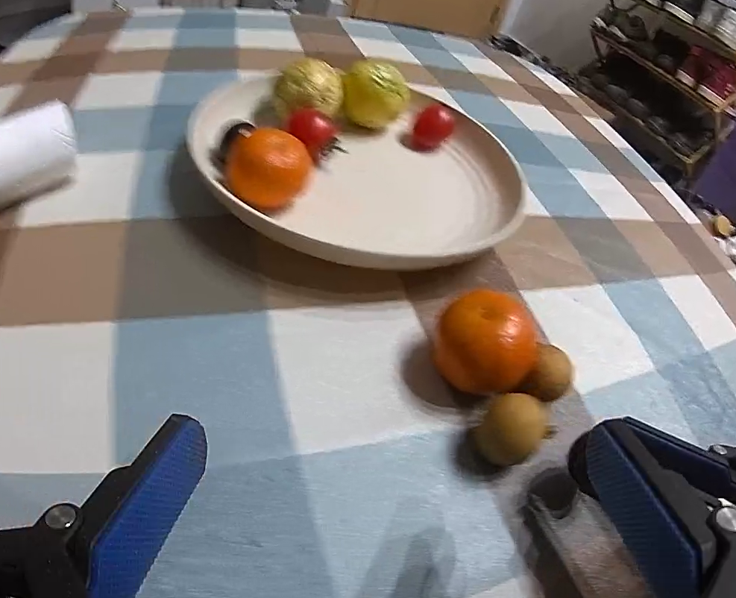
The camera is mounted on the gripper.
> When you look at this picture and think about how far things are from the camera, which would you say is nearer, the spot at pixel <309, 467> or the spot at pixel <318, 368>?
The spot at pixel <309, 467>
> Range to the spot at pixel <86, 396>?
5.9 inches
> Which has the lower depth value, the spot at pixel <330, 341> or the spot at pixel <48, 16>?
The spot at pixel <330, 341>
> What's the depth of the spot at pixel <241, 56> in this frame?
14.9 inches
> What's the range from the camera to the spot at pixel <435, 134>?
11.9 inches
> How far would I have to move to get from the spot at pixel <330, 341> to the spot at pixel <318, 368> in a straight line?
0.6 inches
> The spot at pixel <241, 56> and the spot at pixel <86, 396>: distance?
13.7 inches
